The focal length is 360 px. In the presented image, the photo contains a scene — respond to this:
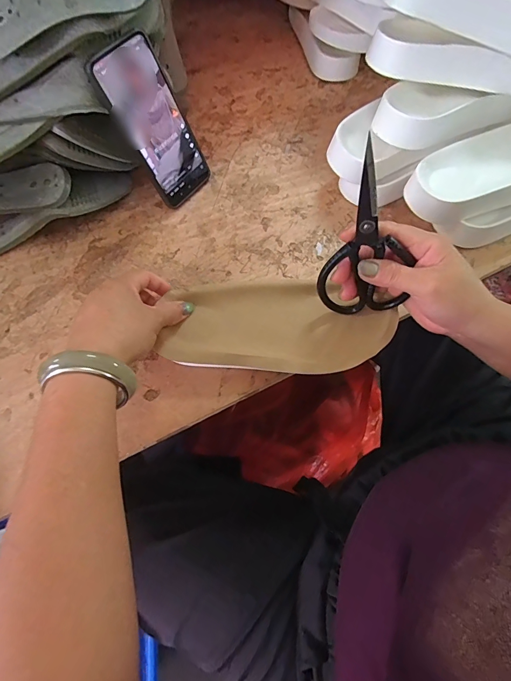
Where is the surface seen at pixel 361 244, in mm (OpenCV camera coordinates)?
(88, -80, 298)

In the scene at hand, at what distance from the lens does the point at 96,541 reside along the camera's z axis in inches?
8.21

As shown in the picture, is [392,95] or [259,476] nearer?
[392,95]

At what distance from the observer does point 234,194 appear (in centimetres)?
47.0

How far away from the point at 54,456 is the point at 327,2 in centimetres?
67.8

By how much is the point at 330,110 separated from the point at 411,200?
23.4 cm

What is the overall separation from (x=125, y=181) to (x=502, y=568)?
1.744 ft

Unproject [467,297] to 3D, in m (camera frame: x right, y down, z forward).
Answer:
(0.174, -0.035, 0.293)

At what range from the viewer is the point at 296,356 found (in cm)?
34.7

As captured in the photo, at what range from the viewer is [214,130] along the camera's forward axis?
1.701 ft

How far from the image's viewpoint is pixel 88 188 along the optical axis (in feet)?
1.459

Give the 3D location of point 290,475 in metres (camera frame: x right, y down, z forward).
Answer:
(0.080, 0.310, 0.820)

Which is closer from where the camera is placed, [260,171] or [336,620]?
[336,620]

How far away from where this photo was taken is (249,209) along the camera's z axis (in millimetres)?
459

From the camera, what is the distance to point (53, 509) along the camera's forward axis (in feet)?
0.674

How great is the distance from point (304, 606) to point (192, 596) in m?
0.136

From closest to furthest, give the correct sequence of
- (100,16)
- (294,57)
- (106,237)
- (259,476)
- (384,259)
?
(384,259) → (100,16) → (106,237) → (294,57) → (259,476)

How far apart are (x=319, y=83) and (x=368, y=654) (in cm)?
70.0

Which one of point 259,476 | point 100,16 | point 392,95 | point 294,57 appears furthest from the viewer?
point 259,476

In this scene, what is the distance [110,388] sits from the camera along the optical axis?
26.0 centimetres

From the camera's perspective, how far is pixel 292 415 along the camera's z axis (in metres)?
0.869

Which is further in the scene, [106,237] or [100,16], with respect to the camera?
[106,237]

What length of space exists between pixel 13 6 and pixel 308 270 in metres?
0.368
